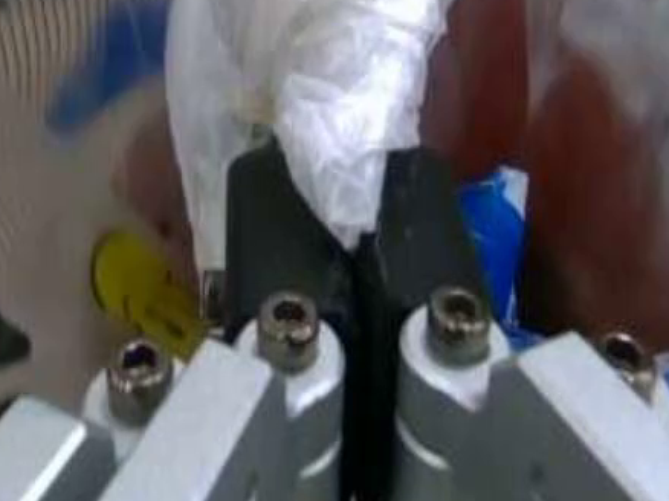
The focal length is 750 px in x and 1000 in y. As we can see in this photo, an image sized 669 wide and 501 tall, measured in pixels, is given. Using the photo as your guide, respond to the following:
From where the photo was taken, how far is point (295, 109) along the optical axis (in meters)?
0.11

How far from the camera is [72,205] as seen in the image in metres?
0.20

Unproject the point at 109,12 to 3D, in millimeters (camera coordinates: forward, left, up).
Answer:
(196, 62, 49)

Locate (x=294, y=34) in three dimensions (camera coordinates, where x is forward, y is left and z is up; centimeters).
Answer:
(11.1, 0.6, 2.5)

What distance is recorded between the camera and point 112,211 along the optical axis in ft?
0.70

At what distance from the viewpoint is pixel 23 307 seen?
187mm

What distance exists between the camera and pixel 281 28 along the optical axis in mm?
112

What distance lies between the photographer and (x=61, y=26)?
188 millimetres

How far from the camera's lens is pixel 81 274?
20.6 cm

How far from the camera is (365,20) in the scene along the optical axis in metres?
0.11

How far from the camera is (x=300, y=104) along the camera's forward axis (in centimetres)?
11.0

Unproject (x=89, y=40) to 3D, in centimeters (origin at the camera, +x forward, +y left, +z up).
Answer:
(19.6, 6.7, 4.3)
